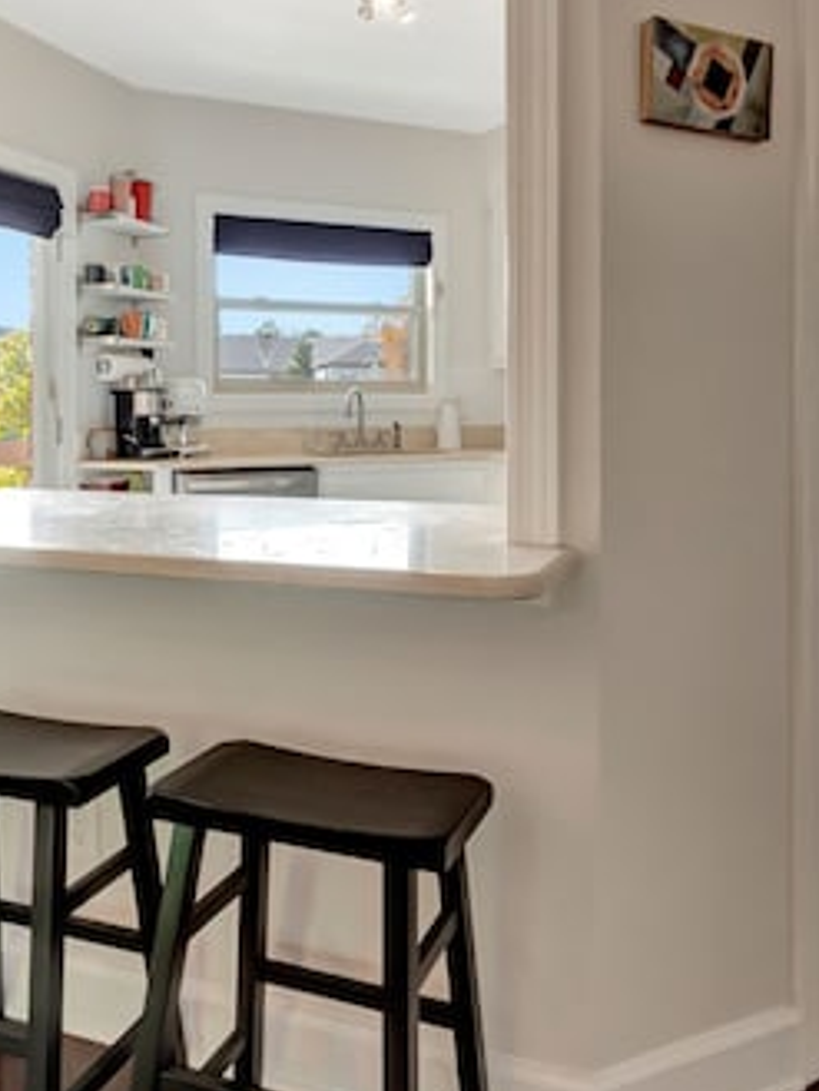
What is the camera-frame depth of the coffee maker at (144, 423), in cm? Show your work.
Edges: (141, 387), (141, 458)
True size across the view ≈ 30.9 cm
Size in the image = 458 − 387 = 71 px
Focal length ≈ 1050 px
Distance = focal length × true size / size in the image = 1050 × 30.9 / 71 = 457.0 cm
